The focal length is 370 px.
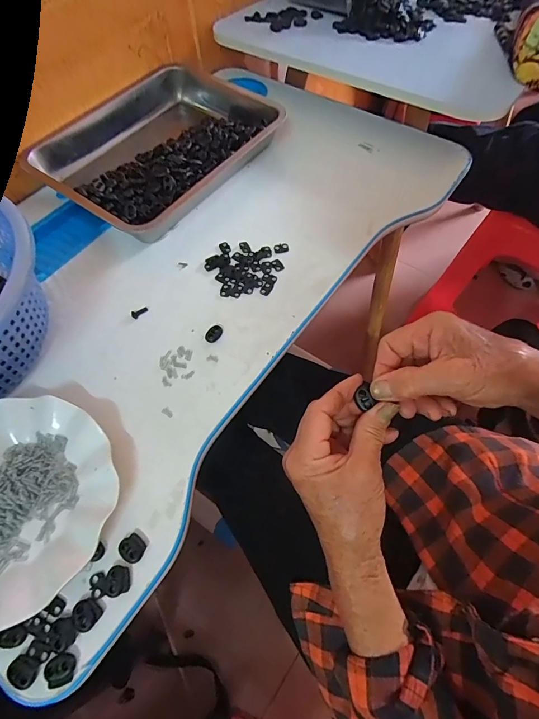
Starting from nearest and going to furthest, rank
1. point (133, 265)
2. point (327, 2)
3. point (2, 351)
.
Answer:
point (2, 351) → point (133, 265) → point (327, 2)

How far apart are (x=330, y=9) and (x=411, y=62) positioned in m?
0.18

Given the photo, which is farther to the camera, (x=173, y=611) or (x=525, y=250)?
(x=173, y=611)

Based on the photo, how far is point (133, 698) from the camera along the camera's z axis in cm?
79.7

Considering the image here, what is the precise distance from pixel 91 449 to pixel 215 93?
0.58 meters

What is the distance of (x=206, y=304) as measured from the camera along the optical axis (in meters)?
0.43

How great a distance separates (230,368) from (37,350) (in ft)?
0.66

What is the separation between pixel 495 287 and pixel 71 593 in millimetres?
1449

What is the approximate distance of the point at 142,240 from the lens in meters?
0.47

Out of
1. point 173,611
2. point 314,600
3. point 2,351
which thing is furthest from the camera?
point 173,611

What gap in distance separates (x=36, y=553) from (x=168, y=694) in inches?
30.60

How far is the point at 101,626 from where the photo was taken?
11.23 inches

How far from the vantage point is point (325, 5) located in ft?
2.11

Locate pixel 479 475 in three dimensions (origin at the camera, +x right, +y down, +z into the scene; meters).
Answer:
(0.214, 0.118, 0.379)

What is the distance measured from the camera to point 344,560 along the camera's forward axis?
0.847ft

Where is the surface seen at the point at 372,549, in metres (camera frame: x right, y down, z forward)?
(0.073, 0.135, 0.263)

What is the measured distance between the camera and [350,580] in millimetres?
258

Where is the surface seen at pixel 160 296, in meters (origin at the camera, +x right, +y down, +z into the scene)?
(-0.128, -0.075, 0.437)

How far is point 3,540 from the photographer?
1.017 ft

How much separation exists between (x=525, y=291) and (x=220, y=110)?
1.19m

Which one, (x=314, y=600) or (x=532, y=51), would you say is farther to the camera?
(x=532, y=51)

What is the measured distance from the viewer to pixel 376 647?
0.26 metres

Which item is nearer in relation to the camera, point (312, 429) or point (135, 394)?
point (312, 429)
